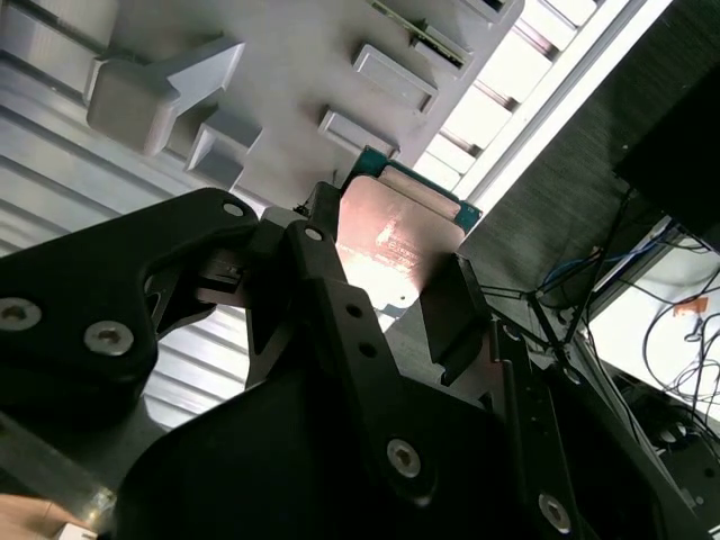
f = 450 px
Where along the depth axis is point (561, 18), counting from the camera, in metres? 0.282
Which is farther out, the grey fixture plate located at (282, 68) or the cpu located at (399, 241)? grey fixture plate
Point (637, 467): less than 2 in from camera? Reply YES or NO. NO
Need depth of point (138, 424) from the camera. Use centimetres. 6.5
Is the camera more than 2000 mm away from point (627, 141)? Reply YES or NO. NO
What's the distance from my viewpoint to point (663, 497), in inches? 3.3
